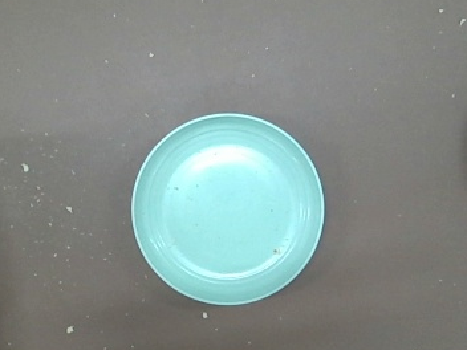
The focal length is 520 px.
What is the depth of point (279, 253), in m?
0.545
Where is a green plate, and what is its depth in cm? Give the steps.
Location: (227, 203)
Opposite edges: (160, 141), (295, 276)
Size in the image = sqrt((295 - 160)^2 + (276 - 141)^2) = 191 px
Real size ≈ 19.8 cm
Depth = focal length * real size / size in the image = 520 * 19.8 / 191 = 53.9 cm
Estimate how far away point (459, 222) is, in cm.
54.4
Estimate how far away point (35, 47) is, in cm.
53.7
